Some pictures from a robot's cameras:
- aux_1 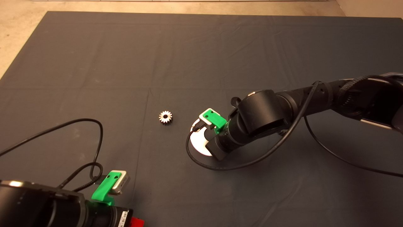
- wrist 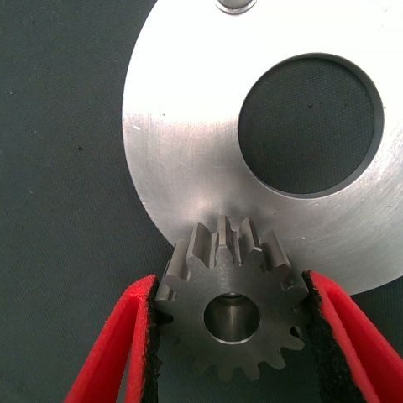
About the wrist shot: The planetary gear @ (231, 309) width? 3.8 cm.
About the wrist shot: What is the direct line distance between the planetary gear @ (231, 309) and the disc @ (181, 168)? 5.5 cm.
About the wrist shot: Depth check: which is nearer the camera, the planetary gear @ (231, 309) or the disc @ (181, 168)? The planetary gear.
